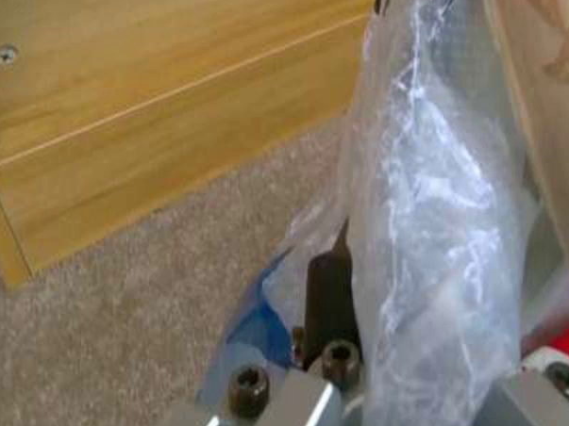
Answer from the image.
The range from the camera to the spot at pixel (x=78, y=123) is 335 mm.
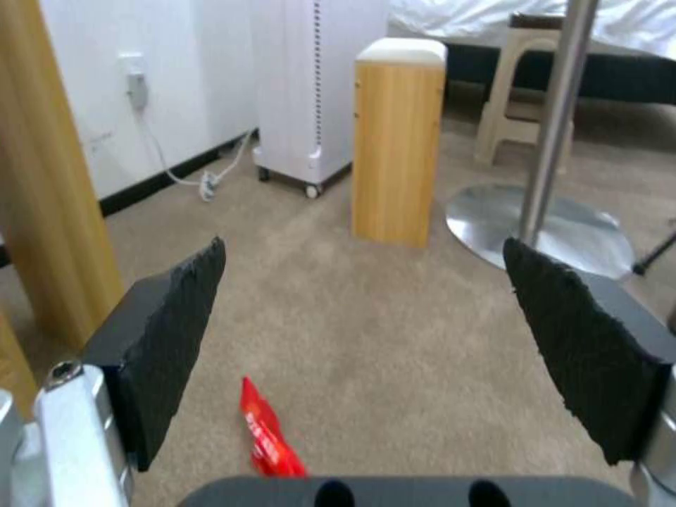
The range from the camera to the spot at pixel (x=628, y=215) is 1284 mm.
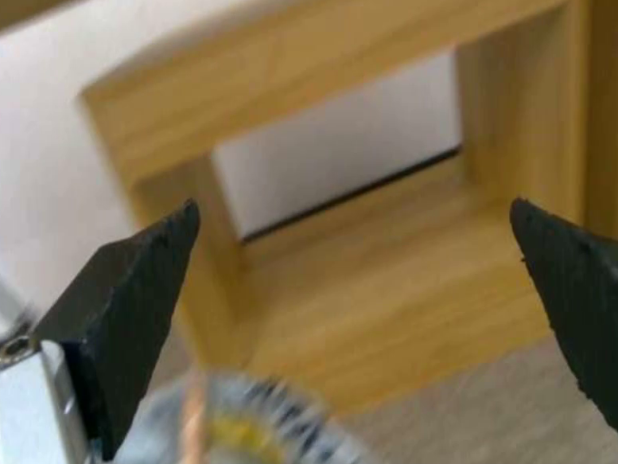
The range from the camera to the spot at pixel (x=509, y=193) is 668 mm.
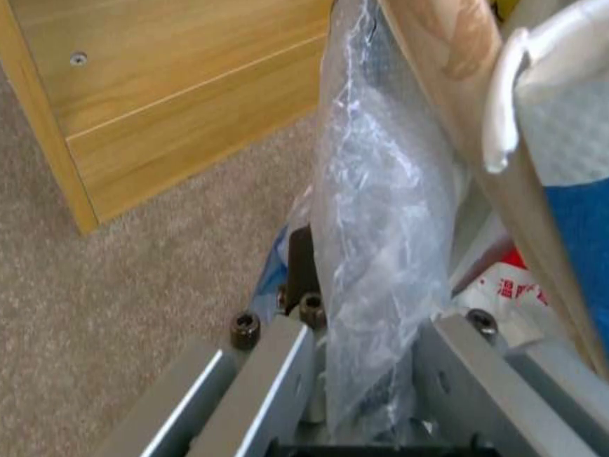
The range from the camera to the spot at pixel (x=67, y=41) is 332 mm.
